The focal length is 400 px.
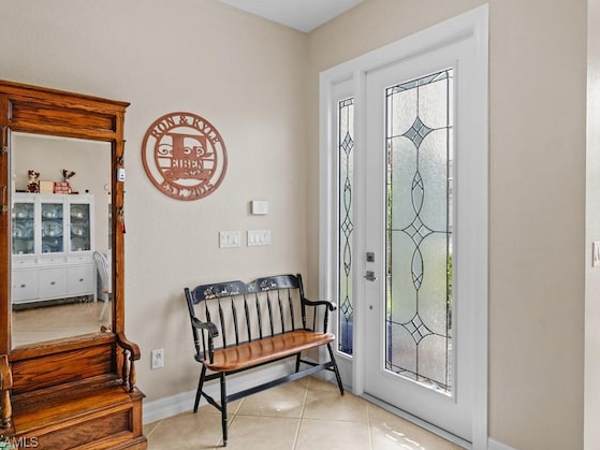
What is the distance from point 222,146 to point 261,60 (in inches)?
30.3

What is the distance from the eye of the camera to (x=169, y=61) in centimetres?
263

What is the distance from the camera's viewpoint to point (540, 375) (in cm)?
194

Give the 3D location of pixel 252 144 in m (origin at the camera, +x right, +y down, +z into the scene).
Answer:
(-0.35, -0.60, 3.02)

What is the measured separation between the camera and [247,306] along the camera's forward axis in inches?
117

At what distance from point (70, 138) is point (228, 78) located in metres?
1.15

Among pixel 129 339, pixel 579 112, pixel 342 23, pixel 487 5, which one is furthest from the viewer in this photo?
pixel 342 23

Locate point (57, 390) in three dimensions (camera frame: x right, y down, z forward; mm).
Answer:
(-1280, 873, 2138)

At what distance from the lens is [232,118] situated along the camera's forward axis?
290cm

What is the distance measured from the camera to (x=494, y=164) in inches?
82.7

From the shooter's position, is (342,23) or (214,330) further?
(342,23)

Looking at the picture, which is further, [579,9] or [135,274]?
[135,274]

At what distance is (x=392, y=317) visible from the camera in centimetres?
272

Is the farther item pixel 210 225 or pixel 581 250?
pixel 210 225

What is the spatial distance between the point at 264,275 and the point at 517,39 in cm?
220

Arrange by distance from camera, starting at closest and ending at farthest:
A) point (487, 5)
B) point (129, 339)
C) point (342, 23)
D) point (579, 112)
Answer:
point (579, 112) < point (487, 5) < point (129, 339) < point (342, 23)

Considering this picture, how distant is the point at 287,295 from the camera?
3.21 metres

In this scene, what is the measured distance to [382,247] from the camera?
2744mm

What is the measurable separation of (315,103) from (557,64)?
5.85ft

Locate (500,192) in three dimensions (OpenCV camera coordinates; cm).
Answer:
(105, -17, 208)

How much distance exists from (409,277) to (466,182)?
0.72m

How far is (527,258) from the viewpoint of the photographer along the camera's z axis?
1.97 m

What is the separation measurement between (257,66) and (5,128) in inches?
66.3
